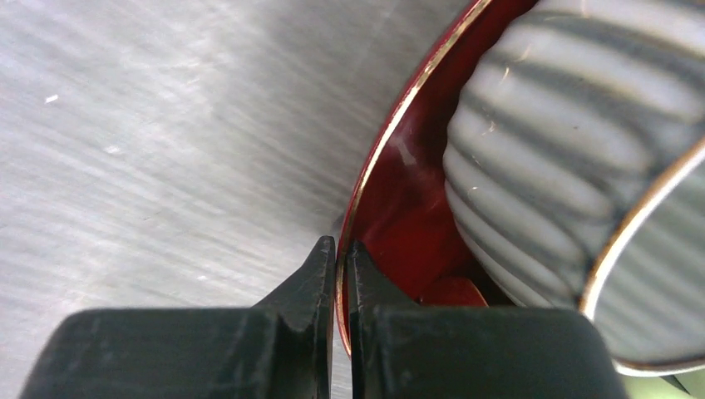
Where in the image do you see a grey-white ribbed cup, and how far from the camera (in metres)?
[564,124], 0.084 metres

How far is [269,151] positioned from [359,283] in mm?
61

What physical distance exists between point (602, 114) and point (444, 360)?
0.076 m

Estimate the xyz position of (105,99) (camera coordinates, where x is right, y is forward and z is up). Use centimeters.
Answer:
(-7.5, 11.1, 3.3)

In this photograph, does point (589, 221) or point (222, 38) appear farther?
point (222, 38)

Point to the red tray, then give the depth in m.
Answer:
(391, 190), 0.132 m

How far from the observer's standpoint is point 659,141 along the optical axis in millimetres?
73

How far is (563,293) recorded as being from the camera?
0.313ft

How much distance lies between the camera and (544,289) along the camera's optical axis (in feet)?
0.324

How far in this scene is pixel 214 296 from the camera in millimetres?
165

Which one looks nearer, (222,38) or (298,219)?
(222,38)

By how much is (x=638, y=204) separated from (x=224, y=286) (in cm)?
15.1

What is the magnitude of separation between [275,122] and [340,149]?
0.99 inches

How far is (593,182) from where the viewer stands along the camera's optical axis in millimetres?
82

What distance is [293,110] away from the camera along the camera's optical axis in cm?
12.2

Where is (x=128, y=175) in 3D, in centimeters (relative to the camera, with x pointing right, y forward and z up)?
(-7.8, 12.6, 1.0)

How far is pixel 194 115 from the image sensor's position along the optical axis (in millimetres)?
118

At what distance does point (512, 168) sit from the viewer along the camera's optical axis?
0.095 metres

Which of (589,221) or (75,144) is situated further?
(75,144)
